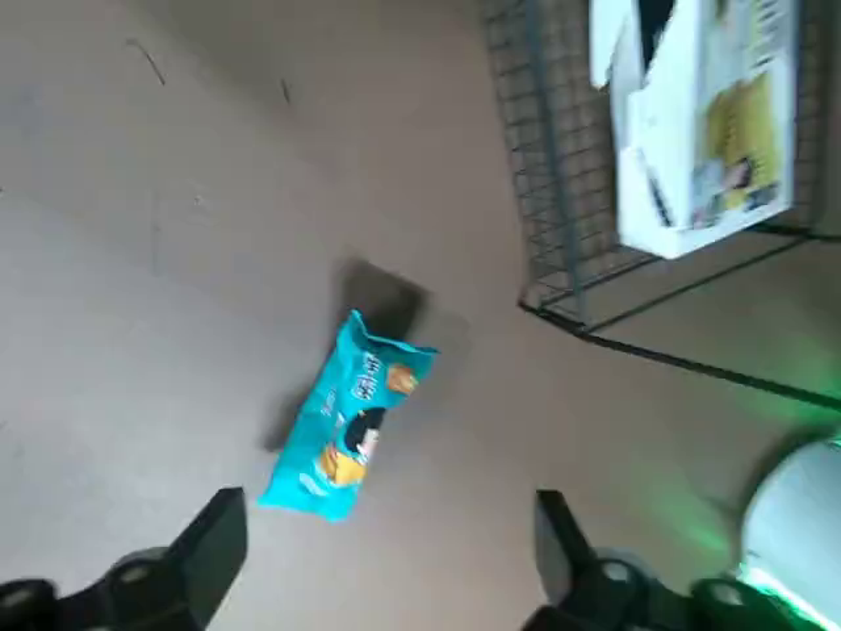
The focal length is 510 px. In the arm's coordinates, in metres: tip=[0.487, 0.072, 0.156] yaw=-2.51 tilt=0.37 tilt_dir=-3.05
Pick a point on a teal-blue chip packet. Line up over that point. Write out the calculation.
Teal-blue chip packet: pixel (369, 375)
Where the gripper would land: (329, 351)
Gap right in the image ≈ 0.016 m
Gap up in the image ≈ -0.005 m
Image right, in the arm's axes = (cos(yaw), sin(yaw)) = (cos(-2.51), sin(-2.51)) = (-0.807, -0.590)
Image up, in the arm's axes = (-sin(yaw), cos(yaw)) = (0.590, -0.807)
Move = gap right × image right + gap up × image up = 0.016 × (-0.807, -0.590) + (-0.005) × (0.590, -0.807) = (-0.016, -0.005) m
Target = tip + move = (0.487, 0.072) + (-0.016, -0.005) = (0.471, 0.067) m
Distance to move = √((-0.016)² + (-0.005)²) = 0.017 m
Lined up before moving (within 0.02 m)? 0.017 < 0.02, so yes
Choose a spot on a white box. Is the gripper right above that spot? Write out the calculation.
White box: pixel (699, 72)
Where the gripper would land: (329, 351)
Gap right in the image ≈ 0.176 m
Gap up in the image ≈ 0.135 m
Image right, in the arm's axes = (cos(yaw), sin(yaw)) = (cos(-2.51), sin(-2.51)) = (-0.807, -0.590)
Image up, in the arm's axes = (-sin(yaw), cos(yaw)) = (0.590, -0.807)
Move = gap right × image right + gap up × image up = 0.176 × (-0.807, -0.590) + 0.135 × (0.590, -0.807) = (-0.062, -0.213) m
Target = tip + move = (0.487, 0.072) + (-0.062, -0.213) = (0.425, -0.141) m
Distance to move = √((-0.062)² + (-0.213)²) = 0.222 m
Lined up (within 0.02 m)? 0.222 ≥ 0.02, so no
